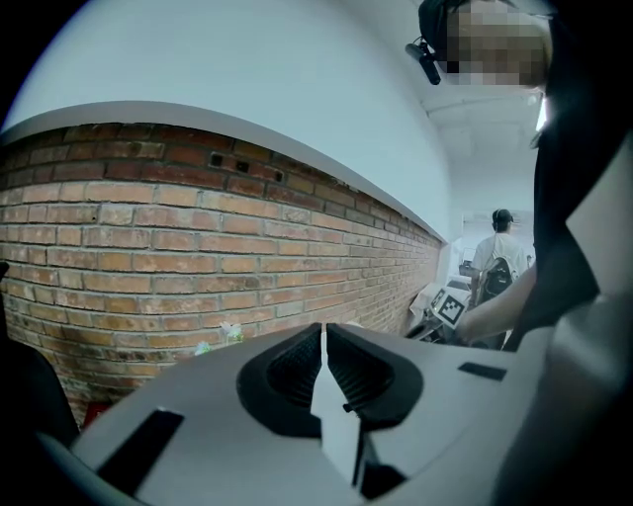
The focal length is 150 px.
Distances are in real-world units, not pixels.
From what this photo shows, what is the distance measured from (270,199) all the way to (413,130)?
1189 millimetres

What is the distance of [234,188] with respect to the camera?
0.380 m

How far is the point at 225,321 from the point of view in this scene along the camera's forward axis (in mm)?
398

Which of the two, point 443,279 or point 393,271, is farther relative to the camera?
point 443,279

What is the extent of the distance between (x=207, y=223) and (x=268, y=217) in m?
0.182

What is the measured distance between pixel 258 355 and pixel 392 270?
44.34 inches

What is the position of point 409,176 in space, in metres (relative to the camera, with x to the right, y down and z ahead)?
(0.560, -0.455, 0.765)

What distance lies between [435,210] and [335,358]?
5.652ft

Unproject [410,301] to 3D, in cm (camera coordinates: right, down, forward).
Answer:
(104.7, 57.1, 146.9)

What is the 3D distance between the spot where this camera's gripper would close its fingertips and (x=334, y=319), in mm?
665

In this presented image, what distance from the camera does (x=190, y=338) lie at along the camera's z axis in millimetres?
331

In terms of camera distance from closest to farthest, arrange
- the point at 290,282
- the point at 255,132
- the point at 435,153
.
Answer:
the point at 255,132 < the point at 290,282 < the point at 435,153

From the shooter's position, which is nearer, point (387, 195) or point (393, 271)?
point (387, 195)

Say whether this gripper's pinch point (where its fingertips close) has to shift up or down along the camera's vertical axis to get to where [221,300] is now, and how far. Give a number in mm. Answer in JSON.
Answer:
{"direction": "down", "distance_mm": 96}

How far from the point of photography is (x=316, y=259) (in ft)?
1.934

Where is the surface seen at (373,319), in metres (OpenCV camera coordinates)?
(0.390, 0.481, 0.955)

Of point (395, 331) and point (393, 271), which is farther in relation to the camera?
point (395, 331)

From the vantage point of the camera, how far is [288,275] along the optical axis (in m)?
0.522

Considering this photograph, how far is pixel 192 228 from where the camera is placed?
1.071 feet

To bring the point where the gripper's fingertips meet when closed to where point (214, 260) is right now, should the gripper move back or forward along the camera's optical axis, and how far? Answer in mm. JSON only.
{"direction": "forward", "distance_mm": 261}

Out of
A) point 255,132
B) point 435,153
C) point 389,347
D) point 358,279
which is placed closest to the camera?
point 389,347

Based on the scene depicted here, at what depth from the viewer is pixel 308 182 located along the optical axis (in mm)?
524

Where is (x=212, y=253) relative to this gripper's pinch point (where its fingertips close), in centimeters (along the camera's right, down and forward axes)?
(-30.2, -4.7, 25.6)

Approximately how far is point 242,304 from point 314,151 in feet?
1.672

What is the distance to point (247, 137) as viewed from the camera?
12.40 inches

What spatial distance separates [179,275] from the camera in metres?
0.314

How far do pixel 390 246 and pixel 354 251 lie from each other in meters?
0.392
